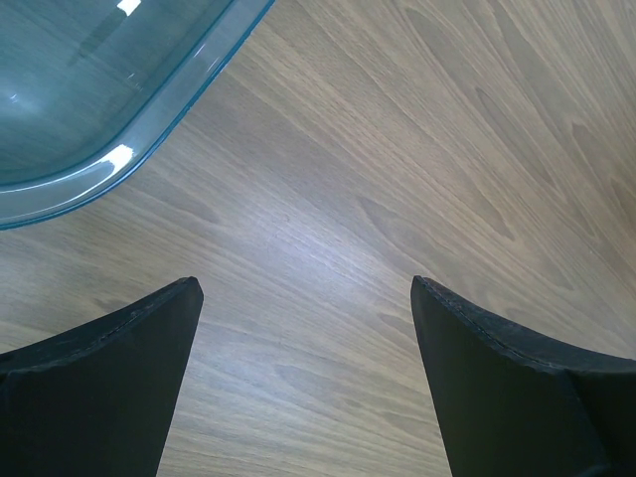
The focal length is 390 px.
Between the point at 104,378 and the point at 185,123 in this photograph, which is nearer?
the point at 104,378

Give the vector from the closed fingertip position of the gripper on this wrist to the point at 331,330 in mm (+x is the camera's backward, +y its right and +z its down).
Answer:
(-142, 14, 48)

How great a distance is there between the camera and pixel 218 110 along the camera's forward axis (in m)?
0.234

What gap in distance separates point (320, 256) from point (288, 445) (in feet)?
0.462

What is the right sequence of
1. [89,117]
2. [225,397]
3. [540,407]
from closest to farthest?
[540,407]
[89,117]
[225,397]

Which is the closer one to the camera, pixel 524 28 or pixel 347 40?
pixel 347 40

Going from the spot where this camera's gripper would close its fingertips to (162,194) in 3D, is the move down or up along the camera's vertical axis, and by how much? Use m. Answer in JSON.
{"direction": "up", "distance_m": 0.045}

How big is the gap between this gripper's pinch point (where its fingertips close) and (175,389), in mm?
57

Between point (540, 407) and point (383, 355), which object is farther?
point (383, 355)

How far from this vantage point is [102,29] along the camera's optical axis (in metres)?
0.201

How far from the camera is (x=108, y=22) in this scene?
20.2 centimetres

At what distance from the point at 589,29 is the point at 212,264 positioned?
0.462 meters

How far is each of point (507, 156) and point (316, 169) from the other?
207 millimetres

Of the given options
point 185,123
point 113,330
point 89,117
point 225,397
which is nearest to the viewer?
point 113,330

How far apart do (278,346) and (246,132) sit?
0.145m

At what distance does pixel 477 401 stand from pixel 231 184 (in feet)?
0.634

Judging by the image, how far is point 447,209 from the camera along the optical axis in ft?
1.102

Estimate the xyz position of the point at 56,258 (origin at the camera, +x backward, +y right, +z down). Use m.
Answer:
(-0.202, -0.139, 0.008)

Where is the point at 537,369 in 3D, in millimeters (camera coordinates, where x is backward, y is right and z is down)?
(-66, 37, 21)

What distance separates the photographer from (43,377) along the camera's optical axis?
67 millimetres

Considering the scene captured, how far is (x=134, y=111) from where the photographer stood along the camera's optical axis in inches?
8.38

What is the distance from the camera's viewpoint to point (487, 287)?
1.224ft

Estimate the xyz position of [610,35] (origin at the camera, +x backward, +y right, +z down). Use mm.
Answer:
(-432, 325, -234)

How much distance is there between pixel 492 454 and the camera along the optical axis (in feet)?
0.278

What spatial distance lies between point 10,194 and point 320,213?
0.176m

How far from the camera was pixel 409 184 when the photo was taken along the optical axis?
313 millimetres

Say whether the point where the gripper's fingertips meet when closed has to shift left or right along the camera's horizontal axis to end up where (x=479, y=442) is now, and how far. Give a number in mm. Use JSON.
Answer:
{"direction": "right", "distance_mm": 43}
